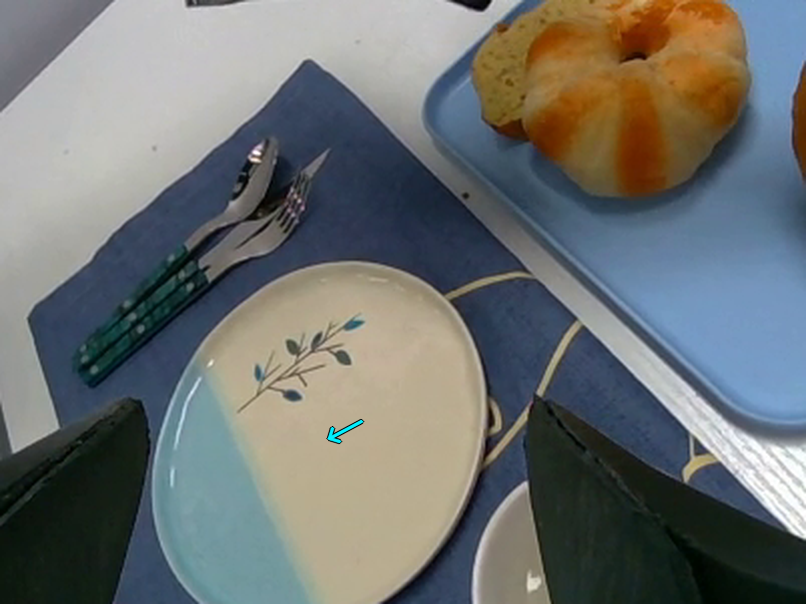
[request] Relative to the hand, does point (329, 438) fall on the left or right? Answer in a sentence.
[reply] Point (329, 438) lies to the gripper's left.
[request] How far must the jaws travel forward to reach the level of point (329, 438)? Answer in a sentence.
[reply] Counting only the direction the gripper points, point (329, 438) is ahead of the jaw tips by 5.5 inches.
